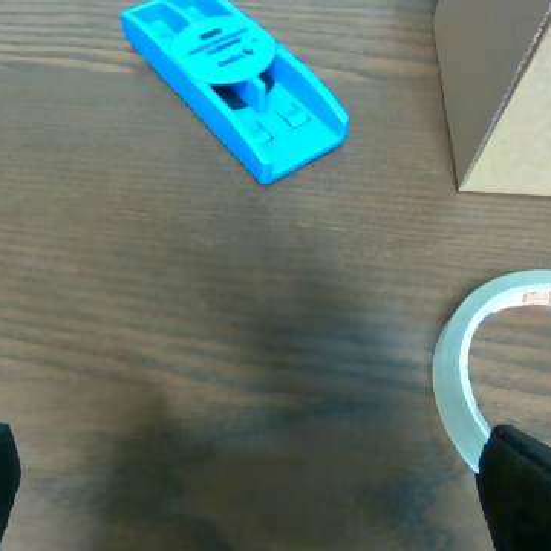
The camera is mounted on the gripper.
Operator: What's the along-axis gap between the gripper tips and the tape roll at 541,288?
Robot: The tape roll at 541,288 is 4.1in ahead.
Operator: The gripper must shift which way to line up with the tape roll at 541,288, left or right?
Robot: Right!
